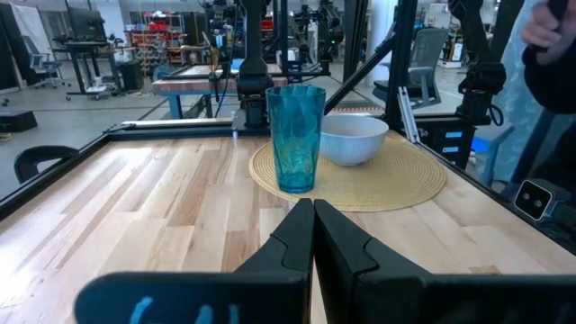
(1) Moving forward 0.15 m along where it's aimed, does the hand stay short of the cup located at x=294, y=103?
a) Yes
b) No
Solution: a
